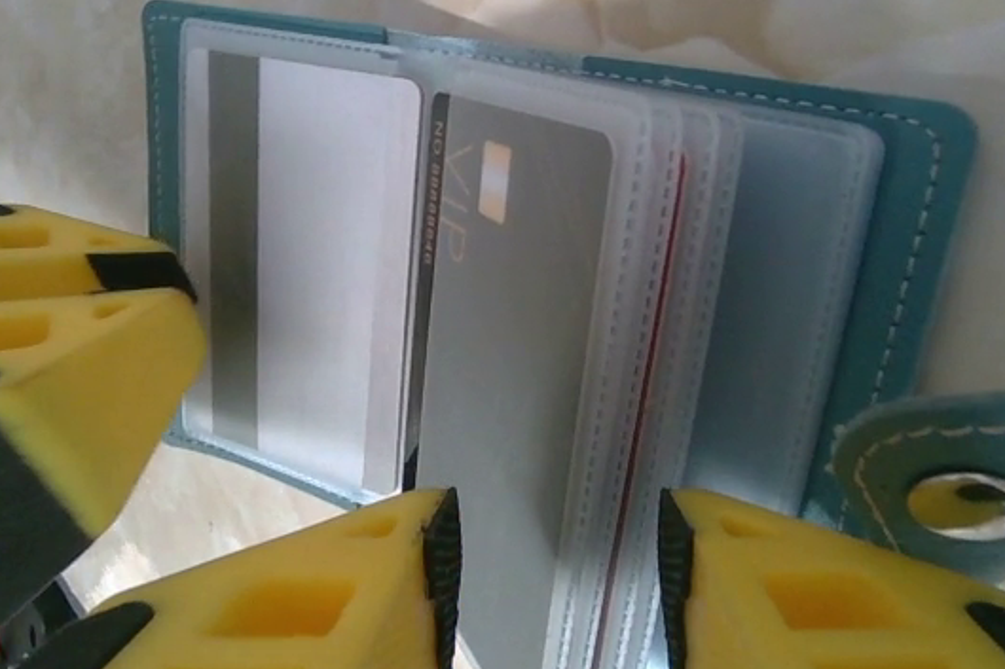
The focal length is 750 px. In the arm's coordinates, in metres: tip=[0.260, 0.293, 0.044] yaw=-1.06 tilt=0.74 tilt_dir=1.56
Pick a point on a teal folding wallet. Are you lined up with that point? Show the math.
Teal folding wallet: pixel (928, 139)
Spot straight below the gripper: (592, 505)
Error right in the image: about 0.034 m
Error up in the image: about 0.048 m
Image right, in the arm's axes = (cos(yaw), sin(yaw)) = (cos(-1.06), sin(-1.06)) = (0.489, -0.872)
Image up, in the arm's axes = (-sin(yaw), cos(yaw)) = (0.872, 0.489)
Move = error right * image right + error up * image up = 0.034 * (0.489, -0.872) + 0.048 * (0.872, 0.489) = (0.058, -0.006) m
Target = tip + move = (0.260, 0.293) + (0.058, -0.006) = (0.318, 0.287) m
Length of the move = sqrt(0.058^2 + (-0.006)^2) = 0.058 m
Lined up (within 0.02 m)? 0.058 >= 0.02, so no
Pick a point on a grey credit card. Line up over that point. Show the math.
Grey credit card: pixel (520, 220)
Spot straight below the gripper: (592, 505)
Error right in the image: about -0.014 m
Error up in the image: about 0.036 m
Image right, in the arm's axes = (cos(yaw), sin(yaw)) = (cos(-1.06), sin(-1.06)) = (0.489, -0.872)
Image up, in the arm's axes = (-sin(yaw), cos(yaw)) = (0.872, 0.489)
Move = error right * image right + error up * image up = -0.014 * (0.489, -0.872) + 0.036 * (0.872, 0.489) = (0.025, 0.030) m
Target = tip + move = (0.260, 0.293) + (0.025, 0.030) = (0.285, 0.323) m
Length of the move = sqrt(0.025^2 + 0.030^2) = 0.039 m
Lined up already (within 0.02 m)? 0.039 >= 0.02, so no
